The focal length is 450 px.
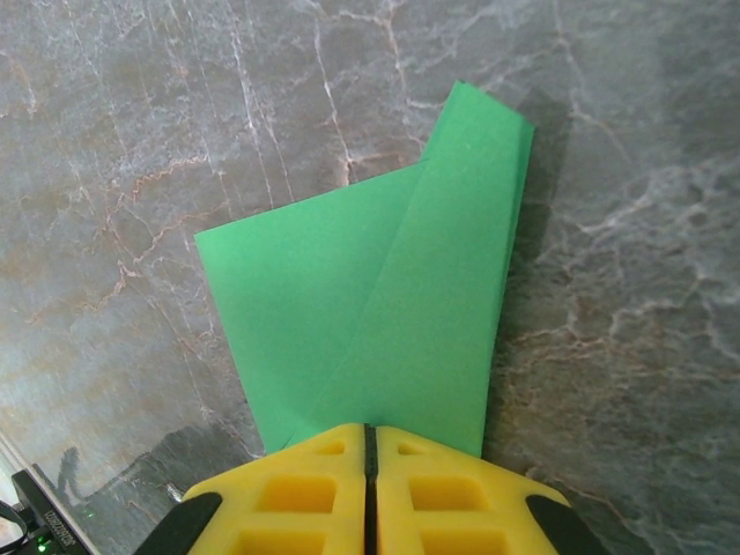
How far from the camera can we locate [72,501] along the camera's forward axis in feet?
1.040

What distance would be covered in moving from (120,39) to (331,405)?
101 mm

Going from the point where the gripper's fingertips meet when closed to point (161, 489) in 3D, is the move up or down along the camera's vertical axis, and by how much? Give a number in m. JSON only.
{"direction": "down", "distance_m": 0.055}

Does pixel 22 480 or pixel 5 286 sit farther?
pixel 22 480

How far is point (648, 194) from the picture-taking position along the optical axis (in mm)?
51

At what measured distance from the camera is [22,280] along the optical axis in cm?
22.6

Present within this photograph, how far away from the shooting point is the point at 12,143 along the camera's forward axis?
0.583 feet

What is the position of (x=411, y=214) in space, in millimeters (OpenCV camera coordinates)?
(6, -9, 71)

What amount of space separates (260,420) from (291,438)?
1.2 centimetres

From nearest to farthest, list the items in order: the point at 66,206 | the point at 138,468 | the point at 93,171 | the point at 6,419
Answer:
the point at 93,171, the point at 66,206, the point at 138,468, the point at 6,419

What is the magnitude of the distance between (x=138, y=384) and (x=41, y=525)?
1.027 ft

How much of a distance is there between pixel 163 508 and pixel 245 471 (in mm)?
160

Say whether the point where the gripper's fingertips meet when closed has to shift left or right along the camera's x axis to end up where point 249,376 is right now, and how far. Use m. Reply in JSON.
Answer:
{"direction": "left", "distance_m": 0.032}

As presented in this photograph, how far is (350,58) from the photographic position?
0.231 ft

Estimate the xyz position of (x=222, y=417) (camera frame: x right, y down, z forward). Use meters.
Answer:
(-0.045, 0.043, 0.134)

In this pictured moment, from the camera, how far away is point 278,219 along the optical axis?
91 millimetres

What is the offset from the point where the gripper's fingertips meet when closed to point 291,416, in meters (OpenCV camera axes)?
(-0.020, -0.002, 0.013)

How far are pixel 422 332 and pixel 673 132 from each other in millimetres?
44

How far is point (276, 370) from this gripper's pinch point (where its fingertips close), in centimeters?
2.9

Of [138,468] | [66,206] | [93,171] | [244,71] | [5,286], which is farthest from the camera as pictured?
[5,286]

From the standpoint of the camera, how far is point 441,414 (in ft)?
0.256

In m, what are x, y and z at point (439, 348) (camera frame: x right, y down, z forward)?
(0.011, 0.012, 0.074)

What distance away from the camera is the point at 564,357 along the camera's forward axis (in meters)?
0.063

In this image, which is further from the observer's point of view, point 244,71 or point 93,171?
point 93,171

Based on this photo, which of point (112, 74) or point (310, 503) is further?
point (112, 74)

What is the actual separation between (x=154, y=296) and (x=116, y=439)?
112 mm

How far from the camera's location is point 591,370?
0.202 ft
